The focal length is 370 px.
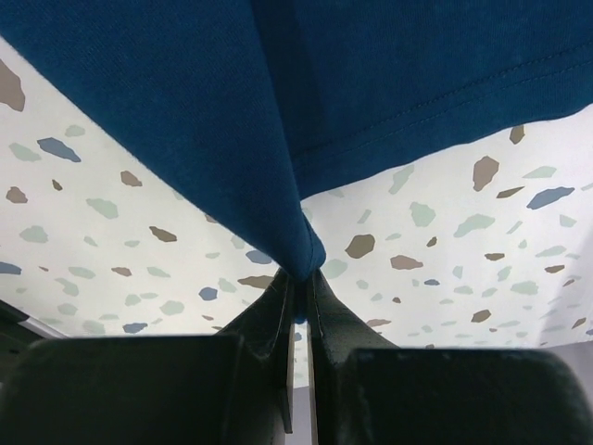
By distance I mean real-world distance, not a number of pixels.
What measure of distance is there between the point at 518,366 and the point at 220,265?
195mm

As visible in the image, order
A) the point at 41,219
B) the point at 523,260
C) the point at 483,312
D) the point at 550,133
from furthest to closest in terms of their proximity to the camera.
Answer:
the point at 483,312, the point at 523,260, the point at 41,219, the point at 550,133

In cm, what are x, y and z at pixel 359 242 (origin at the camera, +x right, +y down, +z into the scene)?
(3.1, 0.8, 20.5)

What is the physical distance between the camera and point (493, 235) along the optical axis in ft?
0.68

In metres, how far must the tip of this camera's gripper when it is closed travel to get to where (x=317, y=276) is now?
0.02

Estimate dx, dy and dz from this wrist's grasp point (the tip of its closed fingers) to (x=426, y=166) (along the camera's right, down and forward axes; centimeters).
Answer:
(5.8, -4.6, 1.8)

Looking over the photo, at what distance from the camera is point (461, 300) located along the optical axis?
259mm

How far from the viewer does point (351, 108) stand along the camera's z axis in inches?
5.61

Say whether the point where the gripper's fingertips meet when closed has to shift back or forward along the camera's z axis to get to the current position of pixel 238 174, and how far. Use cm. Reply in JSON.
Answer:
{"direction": "back", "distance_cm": 3.8}

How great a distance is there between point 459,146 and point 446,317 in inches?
6.32

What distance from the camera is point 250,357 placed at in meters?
0.04

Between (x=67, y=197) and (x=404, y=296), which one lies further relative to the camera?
(x=404, y=296)

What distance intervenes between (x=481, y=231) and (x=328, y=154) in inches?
4.15

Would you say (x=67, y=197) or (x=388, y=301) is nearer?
(x=67, y=197)

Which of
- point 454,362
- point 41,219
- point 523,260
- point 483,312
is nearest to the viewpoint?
point 454,362

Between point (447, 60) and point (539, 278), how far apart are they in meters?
0.18

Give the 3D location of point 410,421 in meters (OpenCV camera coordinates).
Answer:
(0.009, 0.016, 0.029)

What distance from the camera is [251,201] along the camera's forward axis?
4.54 inches

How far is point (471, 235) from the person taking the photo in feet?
0.68

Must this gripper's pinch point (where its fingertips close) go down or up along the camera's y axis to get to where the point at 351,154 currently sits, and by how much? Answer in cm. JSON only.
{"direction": "up", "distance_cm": 5.0}

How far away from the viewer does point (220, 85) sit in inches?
3.94

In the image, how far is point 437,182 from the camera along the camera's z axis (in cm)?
17.5

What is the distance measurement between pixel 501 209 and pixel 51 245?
241 millimetres

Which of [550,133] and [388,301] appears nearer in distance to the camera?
[550,133]

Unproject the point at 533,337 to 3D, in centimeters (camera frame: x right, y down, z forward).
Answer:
(19.8, 9.4, 31.1)

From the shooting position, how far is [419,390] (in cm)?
3.1

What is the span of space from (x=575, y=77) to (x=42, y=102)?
200 millimetres
